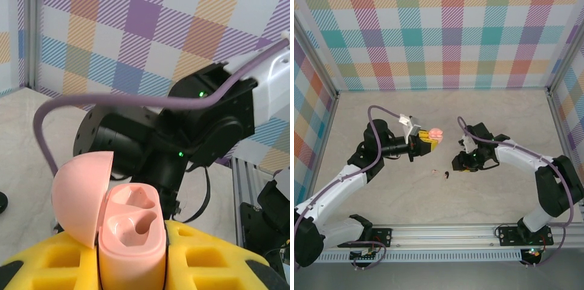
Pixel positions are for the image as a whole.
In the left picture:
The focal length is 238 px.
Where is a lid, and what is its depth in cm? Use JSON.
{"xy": [80, 195], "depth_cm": 6.7}
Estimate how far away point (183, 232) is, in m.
0.078
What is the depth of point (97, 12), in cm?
68.1
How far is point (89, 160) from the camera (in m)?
0.078
